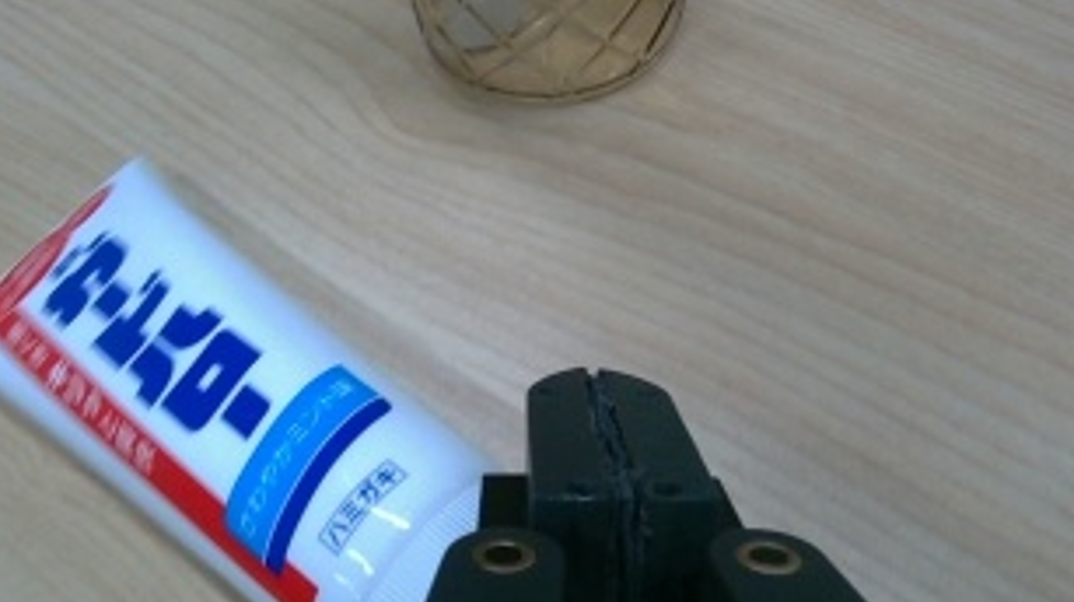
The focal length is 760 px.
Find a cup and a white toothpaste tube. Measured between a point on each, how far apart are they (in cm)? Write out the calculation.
Cup: at (547, 33), depth ≈ 17.7 cm
White toothpaste tube: at (134, 337), depth ≈ 14.2 cm
Difference in the image plane ≈ 10.7 cm
Depth difference = 17.7 − 14.2 = 3.5 cm
Distance = √(difference in the image plane² + depth difference²) = √(10.7² + 3.5²) = 11.3 cm
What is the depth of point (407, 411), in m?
0.130
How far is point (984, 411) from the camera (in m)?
0.148
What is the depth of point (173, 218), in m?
0.158
